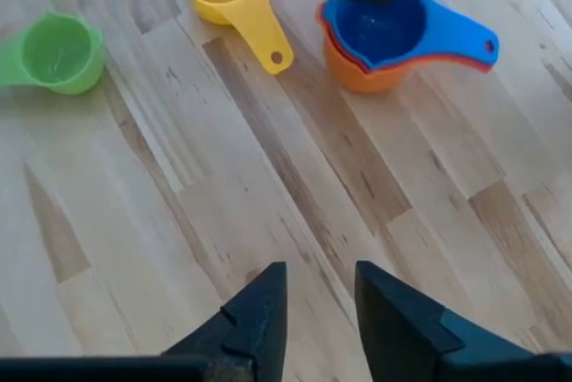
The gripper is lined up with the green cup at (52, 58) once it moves 23 centimetres left and 7 centimetres up.
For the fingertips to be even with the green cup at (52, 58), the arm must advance 27 centimetres.
